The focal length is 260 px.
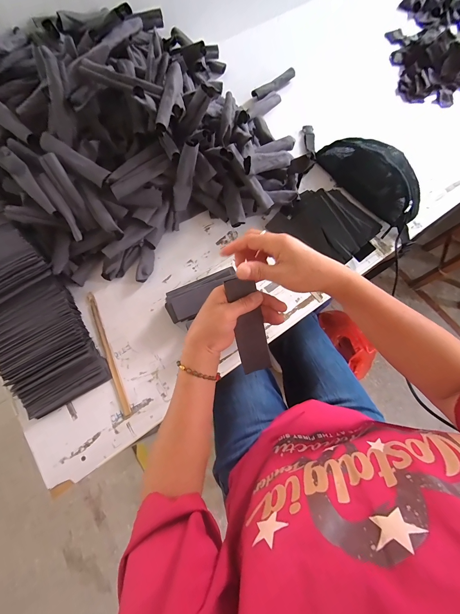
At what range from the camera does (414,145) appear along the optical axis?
0.79 m

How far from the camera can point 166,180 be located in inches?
22.40

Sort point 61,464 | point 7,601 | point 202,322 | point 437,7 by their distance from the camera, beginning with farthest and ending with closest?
point 7,601
point 437,7
point 61,464
point 202,322

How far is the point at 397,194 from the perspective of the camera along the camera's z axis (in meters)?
0.59

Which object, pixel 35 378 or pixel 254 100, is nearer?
pixel 35 378

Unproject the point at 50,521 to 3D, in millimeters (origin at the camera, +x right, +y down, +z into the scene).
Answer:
(-751, 895, 1098)

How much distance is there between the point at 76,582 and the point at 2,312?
1.24 meters

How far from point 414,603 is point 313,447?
0.640ft

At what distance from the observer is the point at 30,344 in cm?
50.3

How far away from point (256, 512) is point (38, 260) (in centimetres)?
57.5

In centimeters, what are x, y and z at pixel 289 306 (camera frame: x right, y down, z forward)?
(13.1, -0.1, 57.6)

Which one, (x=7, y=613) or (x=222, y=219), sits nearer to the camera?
(x=222, y=219)

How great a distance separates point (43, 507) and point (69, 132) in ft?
4.61

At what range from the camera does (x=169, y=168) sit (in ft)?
1.82

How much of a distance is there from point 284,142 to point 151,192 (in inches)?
13.48

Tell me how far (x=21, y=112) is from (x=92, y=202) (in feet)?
0.72

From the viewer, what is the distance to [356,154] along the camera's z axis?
622 millimetres

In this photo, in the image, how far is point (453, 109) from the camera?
0.77 meters

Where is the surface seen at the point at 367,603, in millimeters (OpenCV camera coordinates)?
(87, 188, 167)

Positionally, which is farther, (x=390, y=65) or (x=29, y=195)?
(x=390, y=65)

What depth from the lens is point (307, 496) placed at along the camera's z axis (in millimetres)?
247

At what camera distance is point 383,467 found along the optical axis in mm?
260

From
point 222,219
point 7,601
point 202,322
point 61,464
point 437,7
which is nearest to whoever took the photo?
point 202,322
